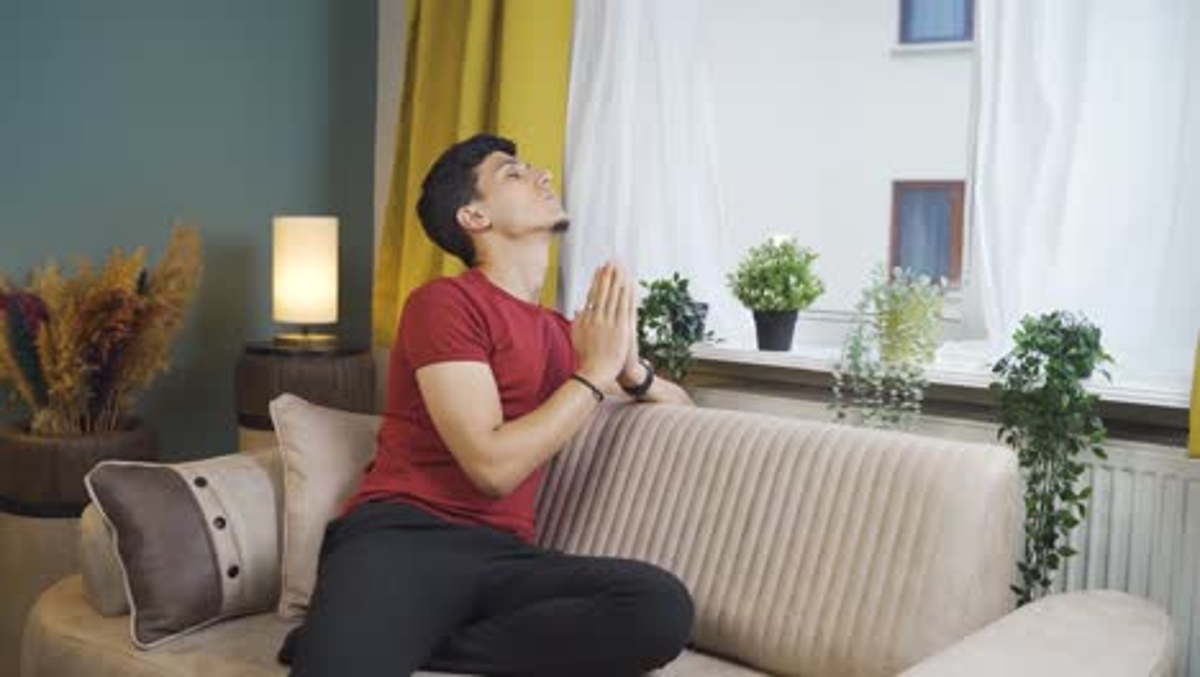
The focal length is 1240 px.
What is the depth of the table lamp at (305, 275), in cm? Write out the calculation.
Endpoints: (307, 215), (306, 349)
Physical size ≈ 33.6 cm
Size in pixels = sqrt((307 - 306)^2 + (349 - 215)^2) = 134 px
Depth = focal length * physical size / size in pixels = 1240 * 33.6 / 134 = 310.9 cm
